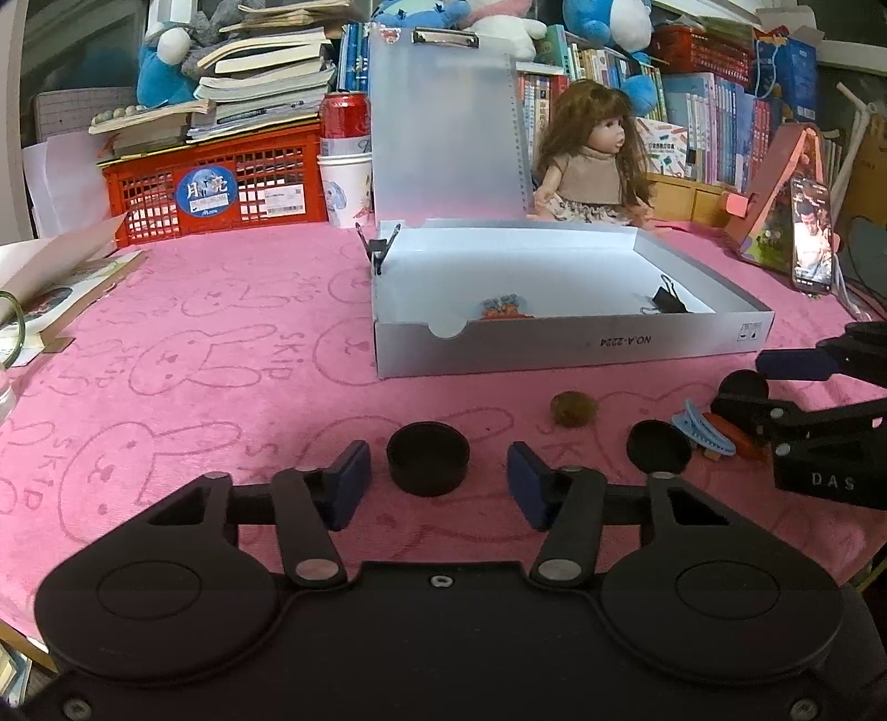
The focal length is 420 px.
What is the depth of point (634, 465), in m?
0.17
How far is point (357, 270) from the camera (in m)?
0.37
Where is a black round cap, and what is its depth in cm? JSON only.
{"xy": [428, 458], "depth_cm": 16.6}
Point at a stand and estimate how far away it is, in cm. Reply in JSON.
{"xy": [773, 191], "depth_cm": 42.8}
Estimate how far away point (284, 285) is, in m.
0.35
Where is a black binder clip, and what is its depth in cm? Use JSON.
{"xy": [668, 300], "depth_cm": 30.7}
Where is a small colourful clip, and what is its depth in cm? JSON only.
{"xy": [502, 305], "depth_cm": 28.4}
